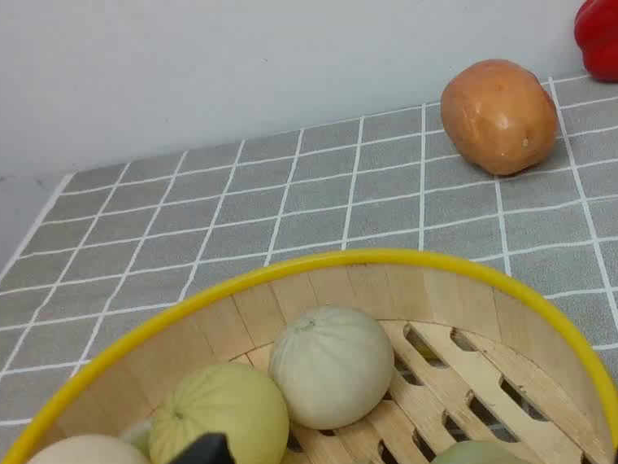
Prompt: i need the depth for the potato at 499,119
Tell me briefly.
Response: Depth: 42.4 cm.

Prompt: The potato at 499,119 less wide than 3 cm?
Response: No

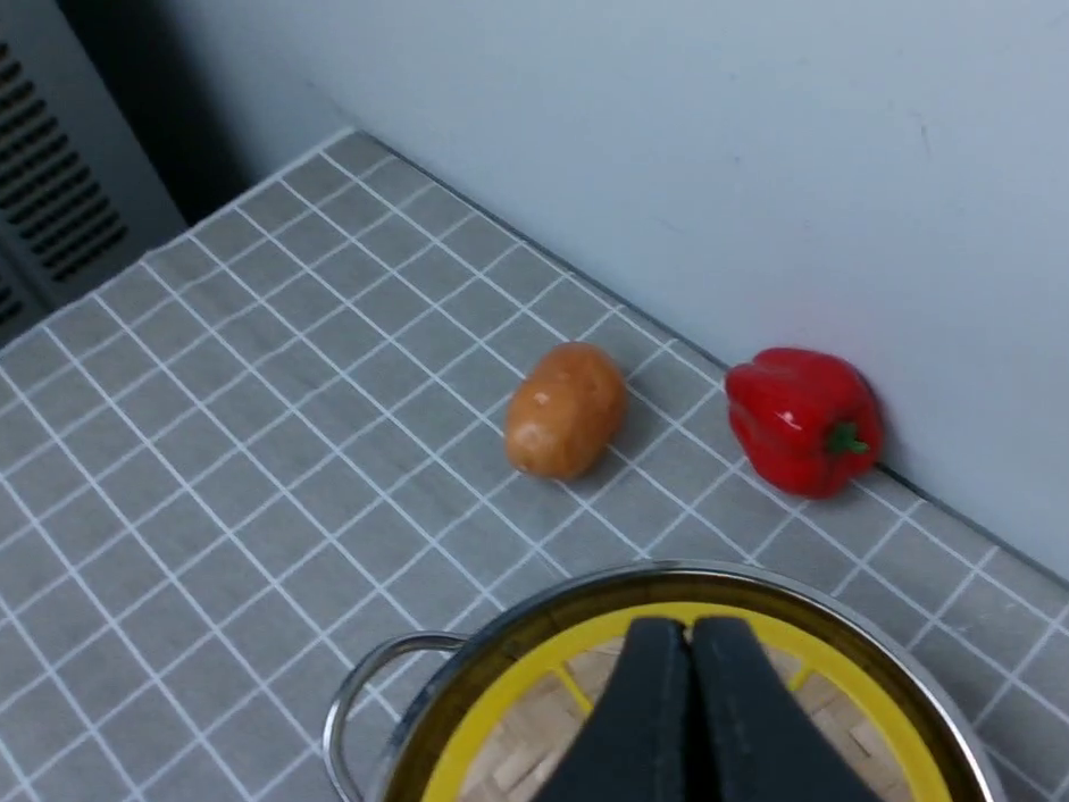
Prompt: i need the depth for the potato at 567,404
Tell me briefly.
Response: Depth: 59.6 cm.

